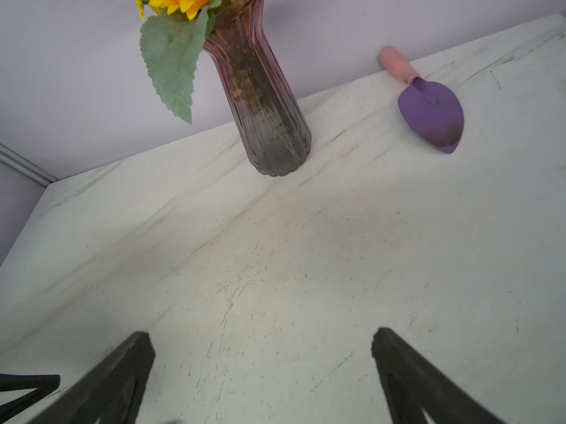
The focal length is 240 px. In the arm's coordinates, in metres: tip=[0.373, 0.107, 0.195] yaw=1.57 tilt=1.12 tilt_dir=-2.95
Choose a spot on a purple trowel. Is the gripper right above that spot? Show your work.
Purple trowel: pixel (431, 117)
Going straight down, the gripper lands at: (330, 371)
Gap right in the picture ≈ 0.169 m
Gap up in the picture ≈ 0.245 m
Picture right, in the arm's axes = (cos(yaw), sin(yaw)) = (cos(1.57), sin(1.57)) = (0.001, 1.000)
Picture up, in the arm's axes = (-sin(yaw), cos(yaw)) = (-1.000, 0.001)
Move = gap right · picture right + gap up · picture up = 0.169 · (0.001, 1.000) + 0.245 · (-1.000, 0.001) = (-0.245, 0.169) m
New position = tip + move = (0.373, 0.107) + (-0.245, 0.169) = (0.128, 0.276) m
Length of the move = √((-0.245)² + 0.169²) = 0.298 m
Lined up (within 0.02 m)? 0.298 ≥ 0.02, so no
